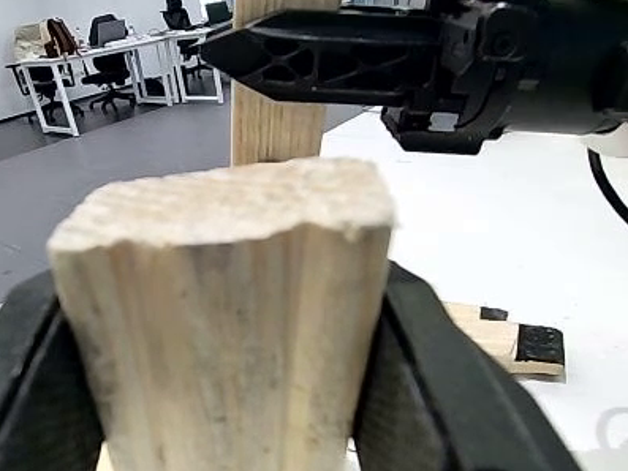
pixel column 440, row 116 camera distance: 17.6 cm
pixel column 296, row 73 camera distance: 16.3 cm
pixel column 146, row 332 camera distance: 6.4 cm
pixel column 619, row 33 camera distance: 17.3 cm
